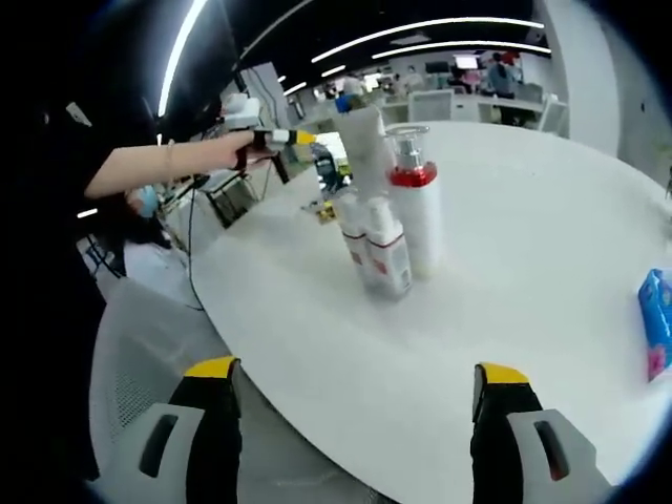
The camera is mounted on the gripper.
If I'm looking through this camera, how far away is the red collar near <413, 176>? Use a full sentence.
The distance from the camera to the red collar near <413, 176> is 17.5cm.

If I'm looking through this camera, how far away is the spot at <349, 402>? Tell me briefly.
The scene depth at the spot at <349, 402> is 17.5cm.

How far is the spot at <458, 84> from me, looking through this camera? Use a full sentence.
The estimated depth of the spot at <458, 84> from the camera is 263.7cm.

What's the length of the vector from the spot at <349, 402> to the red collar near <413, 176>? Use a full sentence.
The estimated distance from the red collar near <413, 176> to the spot at <349, 402> is 21.0cm.

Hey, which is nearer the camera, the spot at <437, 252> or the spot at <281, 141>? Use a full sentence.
Of the spot at <437, 252> and the spot at <281, 141>, nearest the camera position is the spot at <437, 252>.

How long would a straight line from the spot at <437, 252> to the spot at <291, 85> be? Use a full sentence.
As the crow flies, the spot at <437, 252> to the spot at <291, 85> is 543.7cm.

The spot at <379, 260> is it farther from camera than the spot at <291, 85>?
no

